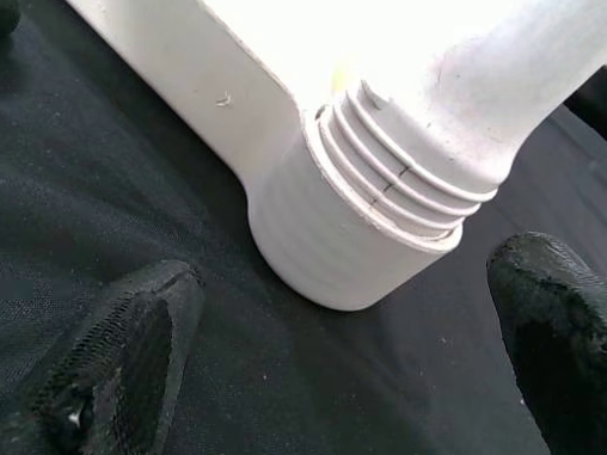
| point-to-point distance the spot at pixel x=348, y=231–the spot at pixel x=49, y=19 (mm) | 131 |
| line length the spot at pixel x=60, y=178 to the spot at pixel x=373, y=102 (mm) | 86 |
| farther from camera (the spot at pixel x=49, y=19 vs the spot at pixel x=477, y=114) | spot at pixel x=49, y=19 |
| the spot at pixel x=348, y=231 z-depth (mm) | 130 |
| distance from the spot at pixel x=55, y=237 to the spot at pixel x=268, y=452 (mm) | 74 |
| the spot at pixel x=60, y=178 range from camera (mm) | 132 |
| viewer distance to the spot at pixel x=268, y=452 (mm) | 117 |
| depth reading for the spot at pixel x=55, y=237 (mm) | 120 |
